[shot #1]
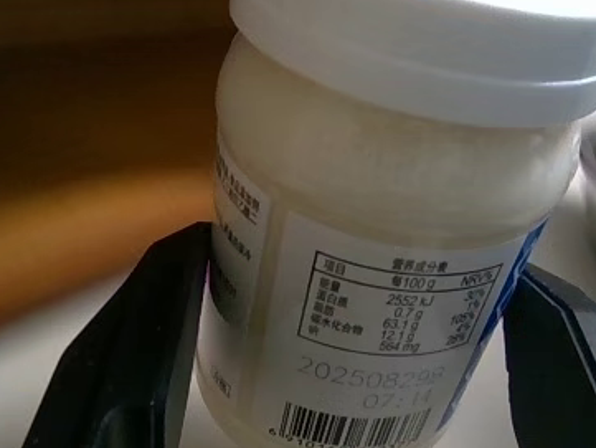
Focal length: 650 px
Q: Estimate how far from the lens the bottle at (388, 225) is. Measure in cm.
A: 7.9 centimetres.
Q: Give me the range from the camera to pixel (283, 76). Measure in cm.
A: 7.8 centimetres.
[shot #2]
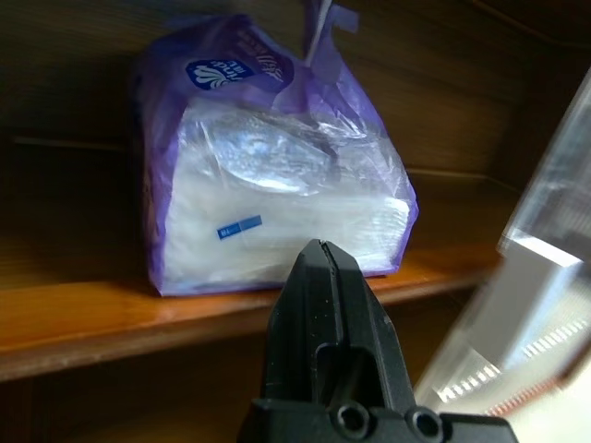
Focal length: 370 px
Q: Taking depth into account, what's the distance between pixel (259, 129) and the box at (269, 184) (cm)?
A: 1.6 centimetres.
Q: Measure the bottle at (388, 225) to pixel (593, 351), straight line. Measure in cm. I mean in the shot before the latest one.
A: 3.2 centimetres.
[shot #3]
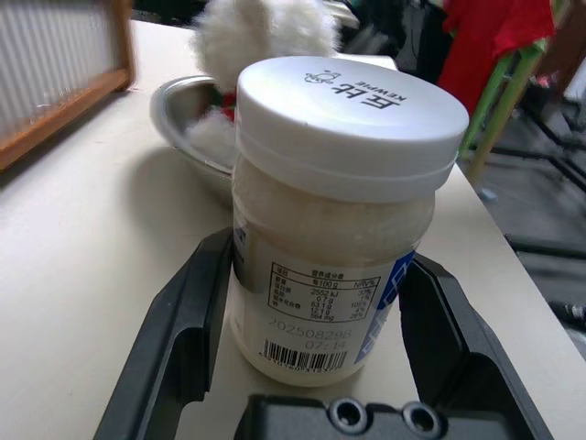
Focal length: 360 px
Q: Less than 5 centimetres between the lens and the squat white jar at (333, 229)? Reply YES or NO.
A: NO.
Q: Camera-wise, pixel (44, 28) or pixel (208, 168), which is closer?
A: Pixel (208, 168).
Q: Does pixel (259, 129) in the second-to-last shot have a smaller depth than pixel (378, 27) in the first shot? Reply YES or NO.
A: NO.
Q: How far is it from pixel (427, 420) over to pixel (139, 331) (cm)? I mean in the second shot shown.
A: 8.0 centimetres.
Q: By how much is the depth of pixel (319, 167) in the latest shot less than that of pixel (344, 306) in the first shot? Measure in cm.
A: 2.0 centimetres.
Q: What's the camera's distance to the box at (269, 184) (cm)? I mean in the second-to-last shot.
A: 10.9 centimetres.
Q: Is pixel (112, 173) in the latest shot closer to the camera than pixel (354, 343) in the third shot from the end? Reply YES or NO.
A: NO.
